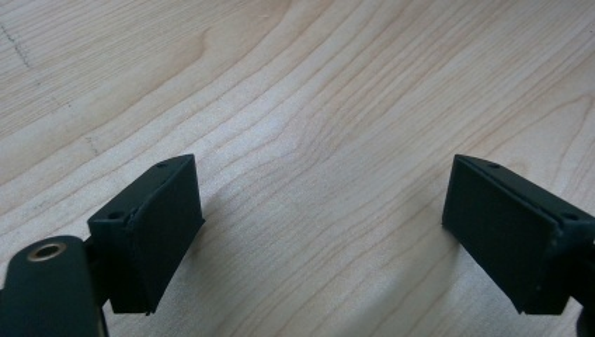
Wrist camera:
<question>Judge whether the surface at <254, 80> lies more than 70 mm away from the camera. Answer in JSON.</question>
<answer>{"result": true}</answer>
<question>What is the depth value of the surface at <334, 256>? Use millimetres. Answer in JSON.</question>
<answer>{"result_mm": 98}</answer>
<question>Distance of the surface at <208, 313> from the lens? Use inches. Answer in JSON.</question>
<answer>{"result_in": 3.6}</answer>
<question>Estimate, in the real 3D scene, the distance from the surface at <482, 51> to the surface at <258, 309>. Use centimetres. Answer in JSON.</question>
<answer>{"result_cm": 14.1}</answer>
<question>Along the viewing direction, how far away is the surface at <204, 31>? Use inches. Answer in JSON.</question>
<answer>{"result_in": 5.5}</answer>
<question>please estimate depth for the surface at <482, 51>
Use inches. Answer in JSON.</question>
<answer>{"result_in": 5.3}</answer>
